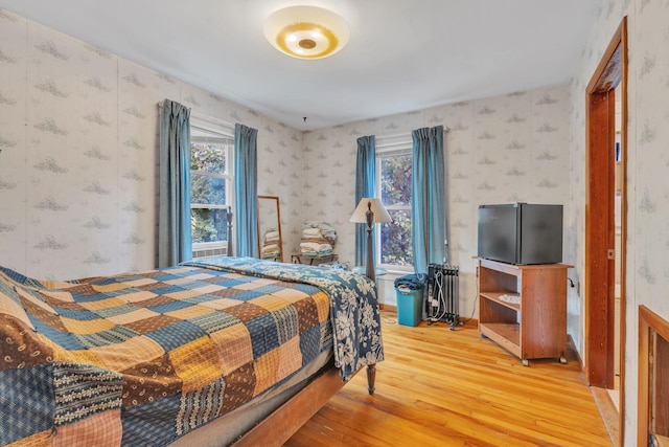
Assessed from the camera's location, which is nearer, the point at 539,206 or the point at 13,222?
the point at 13,222

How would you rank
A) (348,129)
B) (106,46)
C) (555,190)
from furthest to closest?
(348,129) → (555,190) → (106,46)

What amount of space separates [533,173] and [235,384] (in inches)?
135

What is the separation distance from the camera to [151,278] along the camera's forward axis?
6.33 feet

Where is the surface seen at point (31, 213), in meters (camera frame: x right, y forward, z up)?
(-2.08, 2.16, 0.07)

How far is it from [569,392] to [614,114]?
1.93 m

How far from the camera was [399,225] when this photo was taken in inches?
164

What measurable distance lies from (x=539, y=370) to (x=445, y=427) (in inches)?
47.7

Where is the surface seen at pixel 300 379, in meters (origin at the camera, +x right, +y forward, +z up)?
(-0.17, 1.54, -0.76)

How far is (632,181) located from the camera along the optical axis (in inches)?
55.5

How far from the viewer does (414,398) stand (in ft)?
6.93

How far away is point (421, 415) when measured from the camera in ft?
6.35

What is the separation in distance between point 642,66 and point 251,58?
2473 mm

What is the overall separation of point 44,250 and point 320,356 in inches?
83.3

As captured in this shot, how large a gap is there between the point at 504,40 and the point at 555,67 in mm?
808

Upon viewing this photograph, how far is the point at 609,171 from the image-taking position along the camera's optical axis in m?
2.16

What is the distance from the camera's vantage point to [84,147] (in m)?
2.43

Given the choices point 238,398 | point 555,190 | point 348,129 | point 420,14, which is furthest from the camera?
point 348,129

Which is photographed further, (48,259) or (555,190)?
(555,190)

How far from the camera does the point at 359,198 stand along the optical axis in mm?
4195

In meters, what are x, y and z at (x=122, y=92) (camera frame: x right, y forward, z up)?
(-1.78, 2.65, 1.10)

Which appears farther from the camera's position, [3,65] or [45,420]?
[3,65]

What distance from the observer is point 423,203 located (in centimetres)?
376
